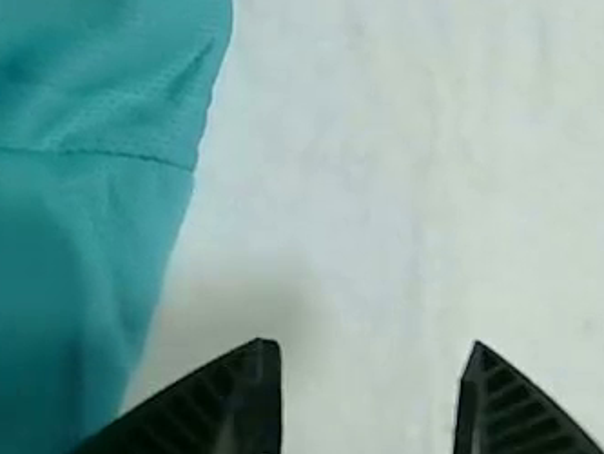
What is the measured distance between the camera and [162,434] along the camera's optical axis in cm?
10.6

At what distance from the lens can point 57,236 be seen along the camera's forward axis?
0.142 m

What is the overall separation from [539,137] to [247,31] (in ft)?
0.218

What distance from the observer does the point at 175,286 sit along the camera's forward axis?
0.150 m

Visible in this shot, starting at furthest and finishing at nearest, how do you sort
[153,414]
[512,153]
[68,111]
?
[512,153] → [68,111] → [153,414]

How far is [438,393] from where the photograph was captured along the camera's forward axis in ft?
0.521

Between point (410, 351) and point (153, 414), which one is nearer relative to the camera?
point (153, 414)

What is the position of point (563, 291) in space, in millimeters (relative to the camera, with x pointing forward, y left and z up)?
(171, -55, -14)

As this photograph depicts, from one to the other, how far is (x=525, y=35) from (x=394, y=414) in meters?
0.088

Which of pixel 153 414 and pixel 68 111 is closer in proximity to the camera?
pixel 153 414

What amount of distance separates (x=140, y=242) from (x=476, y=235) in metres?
0.068

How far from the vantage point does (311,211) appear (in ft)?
0.522

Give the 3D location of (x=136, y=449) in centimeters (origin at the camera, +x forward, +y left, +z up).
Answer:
(10.3, 2.1, -2.8)

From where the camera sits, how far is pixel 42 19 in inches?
5.74

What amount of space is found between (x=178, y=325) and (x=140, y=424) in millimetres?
41

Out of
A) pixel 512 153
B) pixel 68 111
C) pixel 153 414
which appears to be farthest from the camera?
pixel 512 153

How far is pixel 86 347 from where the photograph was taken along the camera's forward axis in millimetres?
141

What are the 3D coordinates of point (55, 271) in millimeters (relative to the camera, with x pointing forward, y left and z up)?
(141, 42, -8)

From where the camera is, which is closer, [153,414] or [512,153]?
[153,414]

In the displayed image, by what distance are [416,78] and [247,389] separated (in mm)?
83

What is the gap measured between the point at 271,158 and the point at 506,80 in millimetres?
56

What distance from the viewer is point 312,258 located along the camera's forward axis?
15.7 centimetres

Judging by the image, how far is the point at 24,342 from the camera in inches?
5.42
